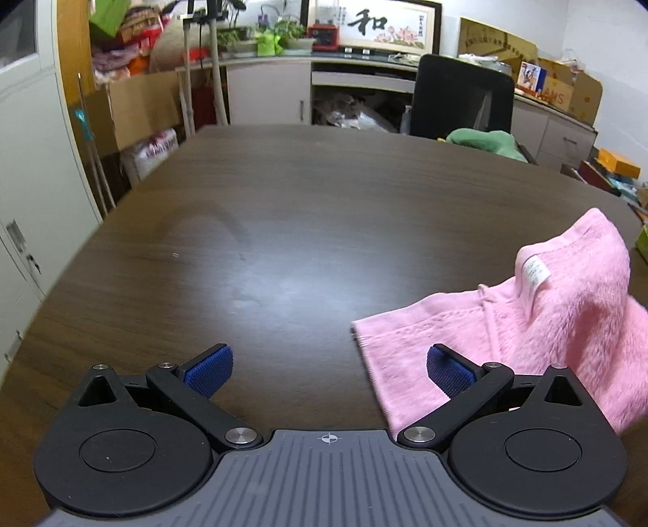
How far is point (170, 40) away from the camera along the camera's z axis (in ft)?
3.56

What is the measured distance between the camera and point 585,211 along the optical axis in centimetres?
36.2

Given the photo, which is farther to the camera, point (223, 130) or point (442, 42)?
point (442, 42)

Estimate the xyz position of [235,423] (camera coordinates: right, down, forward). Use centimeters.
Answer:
(-2.4, 3.7, 6.5)

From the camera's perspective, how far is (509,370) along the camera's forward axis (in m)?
0.09

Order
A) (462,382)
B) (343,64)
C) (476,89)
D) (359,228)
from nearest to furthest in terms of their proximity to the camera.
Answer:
(462,382), (359,228), (476,89), (343,64)

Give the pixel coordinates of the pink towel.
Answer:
[546, 316]

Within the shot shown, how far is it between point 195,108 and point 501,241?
159.2cm

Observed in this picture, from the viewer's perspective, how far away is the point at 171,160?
37.1cm

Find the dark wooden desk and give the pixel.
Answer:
(283,211)

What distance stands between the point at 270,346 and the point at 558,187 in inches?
20.96

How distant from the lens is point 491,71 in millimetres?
928

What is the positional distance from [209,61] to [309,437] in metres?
1.68

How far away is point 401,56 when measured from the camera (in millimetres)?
1339

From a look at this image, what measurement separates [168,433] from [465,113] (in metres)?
1.39

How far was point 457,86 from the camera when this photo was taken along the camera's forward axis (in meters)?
1.00

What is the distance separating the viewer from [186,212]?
276 millimetres

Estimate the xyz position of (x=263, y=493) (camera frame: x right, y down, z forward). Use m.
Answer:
(-0.013, 0.041, 0.045)

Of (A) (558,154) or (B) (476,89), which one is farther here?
(A) (558,154)
